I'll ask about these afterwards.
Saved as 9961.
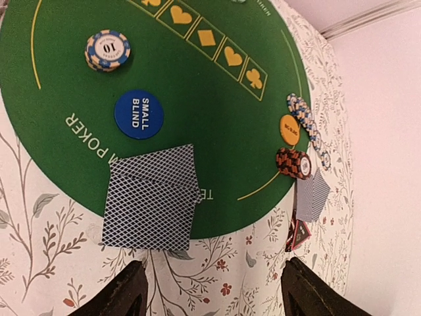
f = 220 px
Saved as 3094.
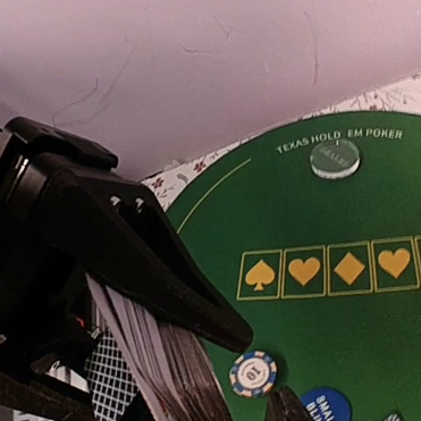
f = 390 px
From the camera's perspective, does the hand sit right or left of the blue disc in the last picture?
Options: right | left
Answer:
left
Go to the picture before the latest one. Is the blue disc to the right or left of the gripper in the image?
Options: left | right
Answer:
left
